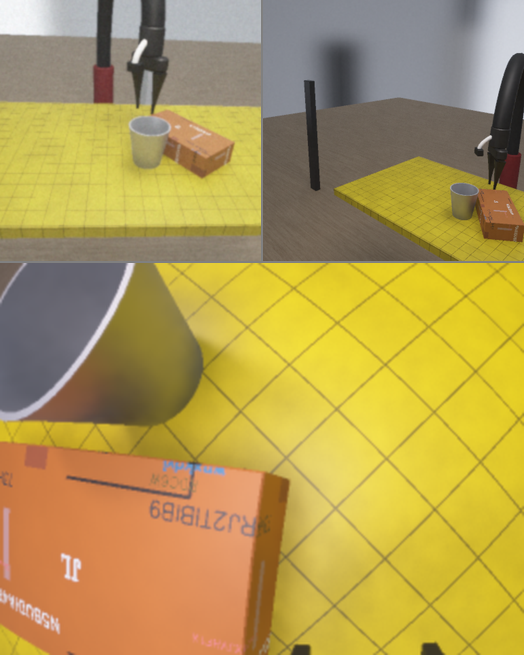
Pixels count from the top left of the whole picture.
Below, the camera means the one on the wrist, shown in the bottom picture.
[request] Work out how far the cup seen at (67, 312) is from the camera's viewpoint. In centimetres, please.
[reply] approx. 15.3 centimetres
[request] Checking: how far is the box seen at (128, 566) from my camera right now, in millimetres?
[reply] approx. 127 millimetres
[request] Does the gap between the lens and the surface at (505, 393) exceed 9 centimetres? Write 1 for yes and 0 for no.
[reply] 1
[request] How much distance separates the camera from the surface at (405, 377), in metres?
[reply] approx. 0.163 metres
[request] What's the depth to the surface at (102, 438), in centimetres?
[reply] approx. 20.4 centimetres
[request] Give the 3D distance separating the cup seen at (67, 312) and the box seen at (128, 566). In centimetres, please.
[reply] approx. 13.4 centimetres
